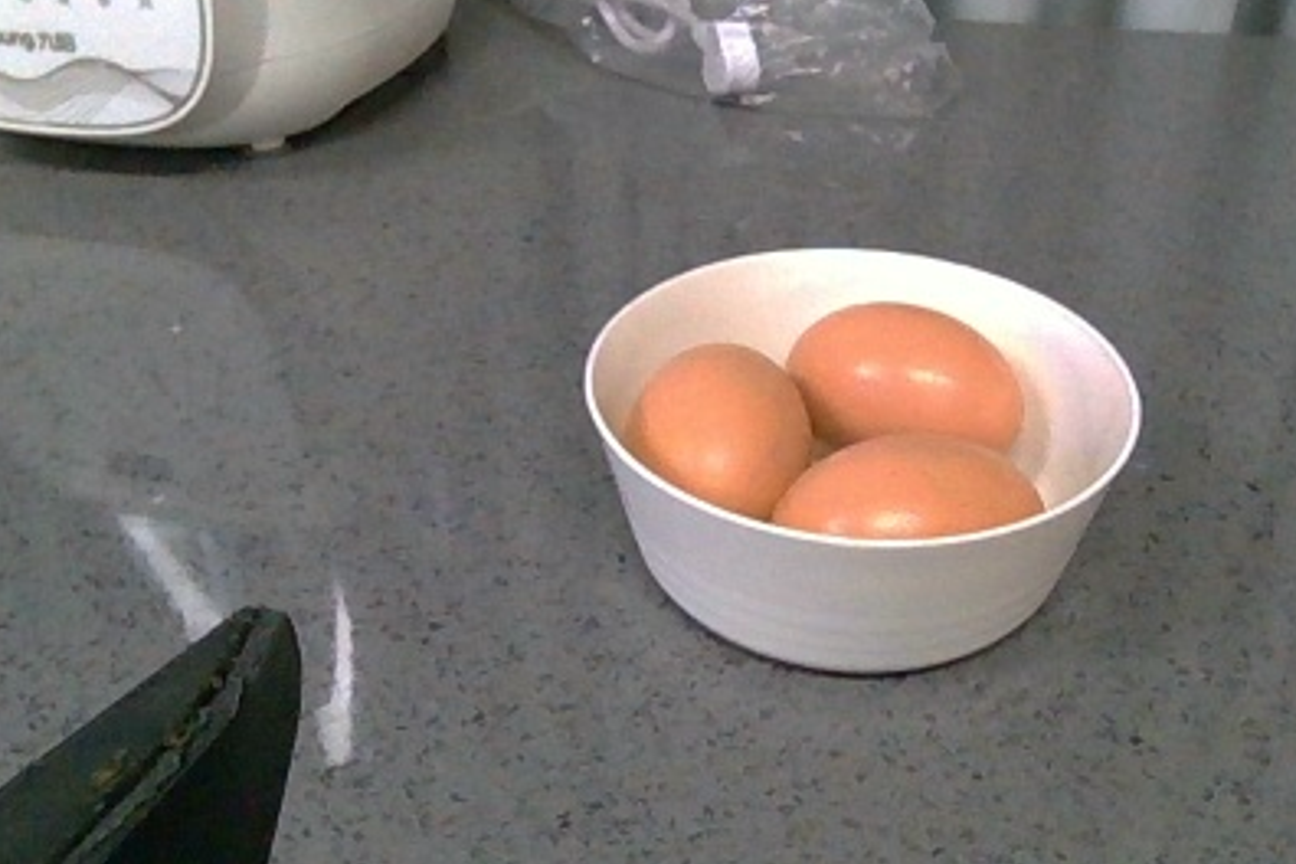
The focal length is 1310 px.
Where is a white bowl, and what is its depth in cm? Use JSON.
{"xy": [823, 603], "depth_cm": 24.9}
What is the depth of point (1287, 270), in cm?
43.7
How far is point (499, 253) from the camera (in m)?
0.442
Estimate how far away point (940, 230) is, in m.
0.463
